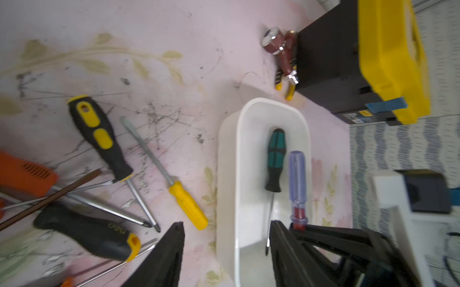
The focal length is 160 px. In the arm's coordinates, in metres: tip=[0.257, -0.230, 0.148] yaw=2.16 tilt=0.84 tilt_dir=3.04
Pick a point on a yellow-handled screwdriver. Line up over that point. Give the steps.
Yellow-handled screwdriver: at (187, 205)
Going straight down, the gripper lands at: (165, 195)
Offset right in the image ≈ 0.024 m
Offset up in the image ≈ -0.011 m
Image right, in the arm's axes = (cos(yaw), sin(yaw)) = (cos(2.16), sin(2.16)) = (-0.556, 0.831)
Image up, in the arm's axes = (-sin(yaw), cos(yaw)) = (-0.831, -0.556)
Move = offset right · image right + offset up · image up = 0.024 · (-0.556, 0.831) + (-0.011) · (-0.831, -0.556) = (-0.004, 0.026) m
New position = tip + move = (0.257, -0.230) + (-0.004, 0.026) = (0.253, -0.204) m
Distance to move = √((-0.004)² + 0.026²) = 0.026 m
Already lined up (within 0.02 m)? 0.026 ≥ 0.02, so no
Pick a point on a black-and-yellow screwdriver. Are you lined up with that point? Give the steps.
Black-and-yellow screwdriver: at (99, 134)
Going straight down, the gripper lands at: (165, 195)
Offset right in the image ≈ -0.070 m
Offset up in the image ≈ 0.063 m
Image right, in the arm's axes = (cos(yaw), sin(yaw)) = (cos(2.16), sin(2.16)) = (-0.556, 0.831)
Image up, in the arm's axes = (-sin(yaw), cos(yaw)) = (-0.831, -0.556)
Move = offset right · image right + offset up · image up = -0.070 · (-0.556, 0.831) + 0.063 · (-0.831, -0.556) = (-0.013, -0.093) m
New position = tip + move = (0.257, -0.230) + (-0.013, -0.093) = (0.244, -0.323) m
Distance to move = √((-0.013)² + (-0.093)²) = 0.094 m
Lined up (within 0.02 m)? 0.094 ≥ 0.02, so no
